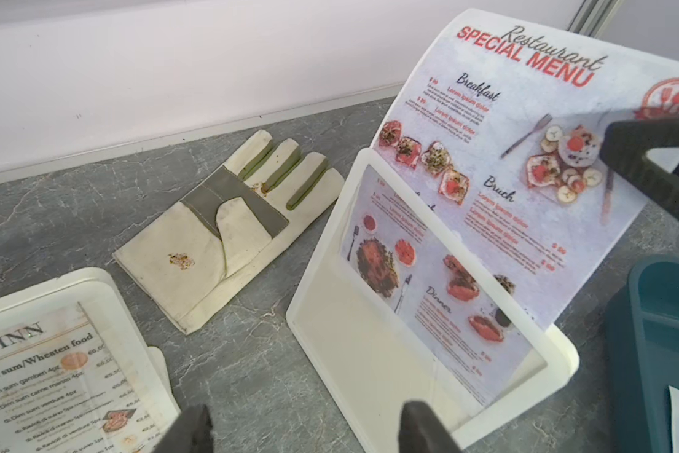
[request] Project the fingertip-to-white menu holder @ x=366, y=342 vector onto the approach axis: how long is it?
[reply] 171 millimetres.
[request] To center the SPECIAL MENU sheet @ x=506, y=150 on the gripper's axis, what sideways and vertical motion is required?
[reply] Right: 105 millimetres; up: 12 millimetres.
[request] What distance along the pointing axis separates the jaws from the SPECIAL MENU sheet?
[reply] 133 millimetres.
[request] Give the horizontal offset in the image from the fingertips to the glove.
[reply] Left: 76 millimetres.
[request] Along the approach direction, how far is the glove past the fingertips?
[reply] 354 millimetres.
